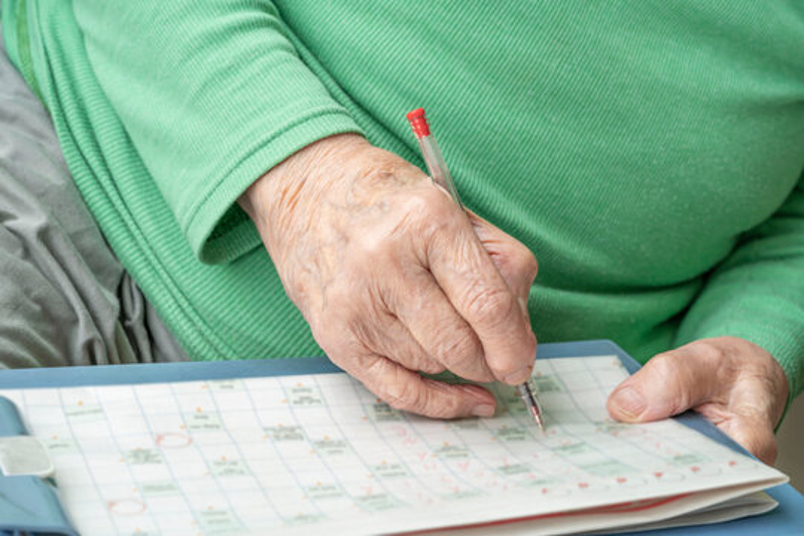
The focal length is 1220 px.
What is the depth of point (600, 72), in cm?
56.4
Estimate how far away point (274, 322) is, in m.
0.556
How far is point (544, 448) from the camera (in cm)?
46.6
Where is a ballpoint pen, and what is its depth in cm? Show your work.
Position in the image: (450, 186)
Edges: (417, 109), (542, 431)
Apparent span = √((542 − 417)² + (431 − 109)²) = 345 px
Actual span ≈ 13.5 cm
Distance = focal length × actual span / apparent span = 1220 × 13.5 / 345 = 47.7 cm
